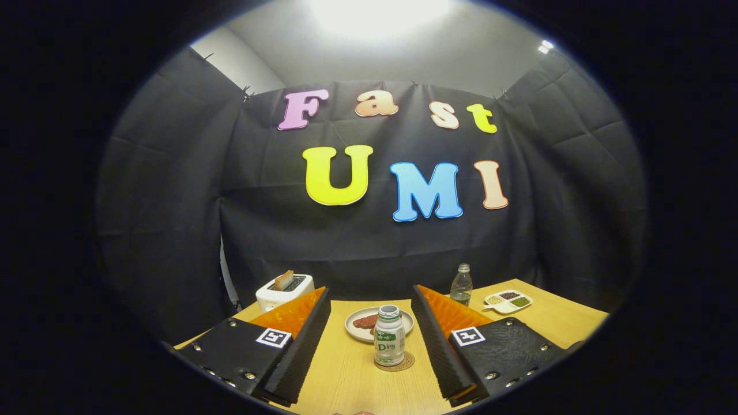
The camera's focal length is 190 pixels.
Prompt: How far does the camera sit from the white toaster located at (284, 290)? No need to be exact.
Response: 16 inches

Prompt: The plate located at (354, 325) is less than 40 inches from camera, true? Reply YES or NO.
Response: YES

Prompt: Please estimate how far the spot at pixel (316, 155) lies from the spot at pixel (297, 248). No need to be exact.
Response: 19 inches

Prompt: Depth of the small white juice bottle located at (390, 336) from the viewer? No need to be exact.
Response: 10 inches

Prompt: How far off is the plate located at (354, 325) from the small white juice bottle located at (390, 336)? No need to be exact.
Response: 11 inches

Prompt: From where this photo was taken, how far away is the spot at pixel (344, 311)? No need to be exact.
Response: 22 inches

